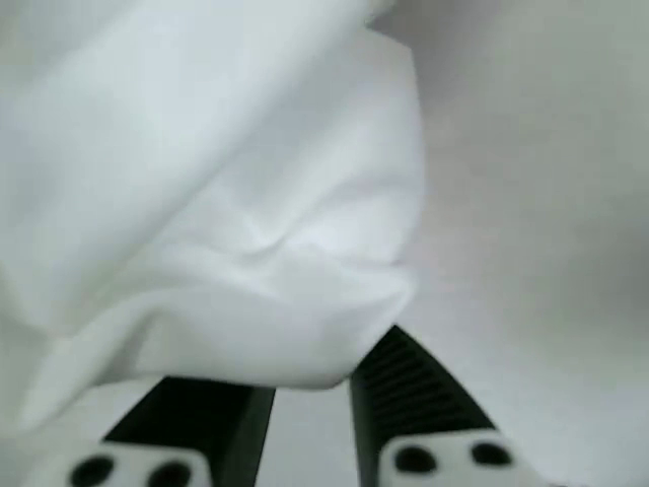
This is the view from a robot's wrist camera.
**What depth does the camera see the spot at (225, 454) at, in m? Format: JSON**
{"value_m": 0.091}

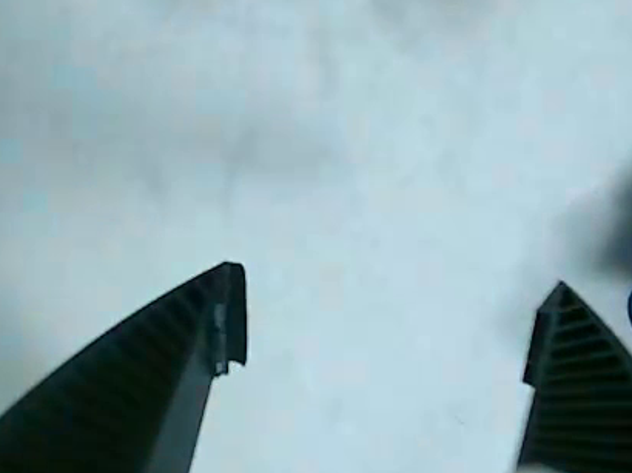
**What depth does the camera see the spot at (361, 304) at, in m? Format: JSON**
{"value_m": 0.190}

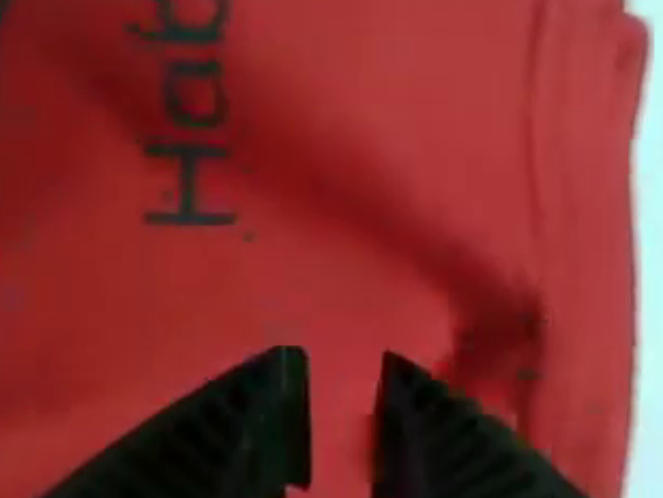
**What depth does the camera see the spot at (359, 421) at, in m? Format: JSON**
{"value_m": 0.211}

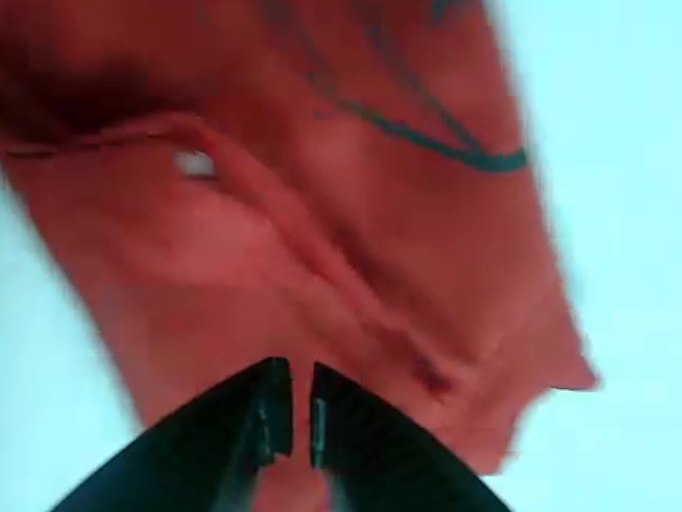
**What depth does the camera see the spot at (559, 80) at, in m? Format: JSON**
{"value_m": 0.177}

